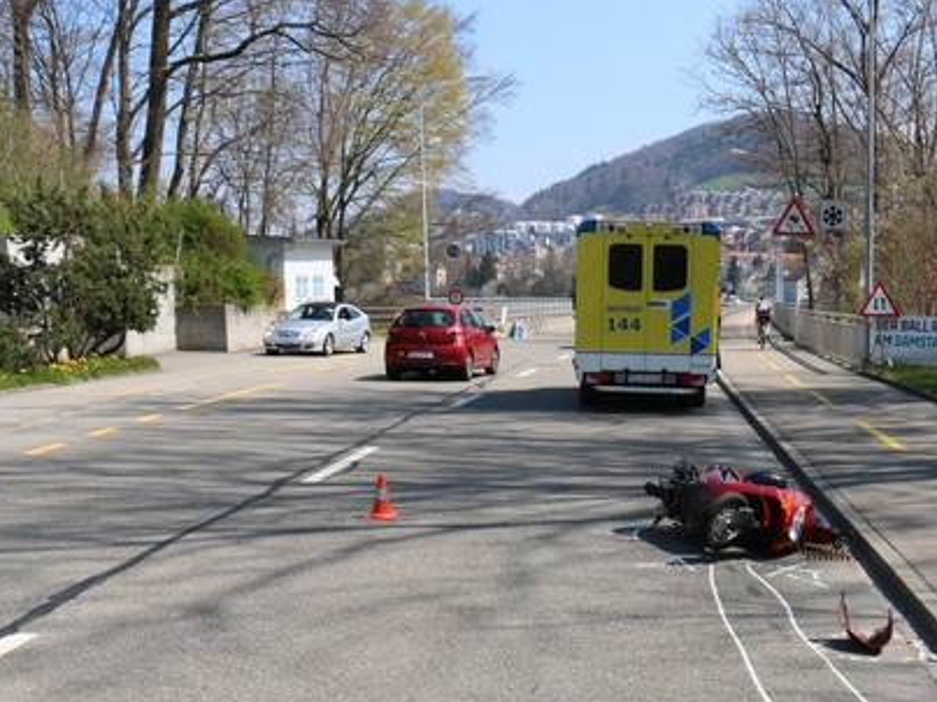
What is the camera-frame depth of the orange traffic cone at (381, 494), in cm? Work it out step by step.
Edge pixels: (384, 473), (375, 520)
Physical size across the view ≈ 37.3 cm
Size in pixels = sqrt((384 - 375)^2 + (520 - 473)^2) = 48 px
Focal length ≈ 1340 px
Depth = focal length * physical size / size in pixels = 1340 * 37.3 / 48 = 1041.3 cm
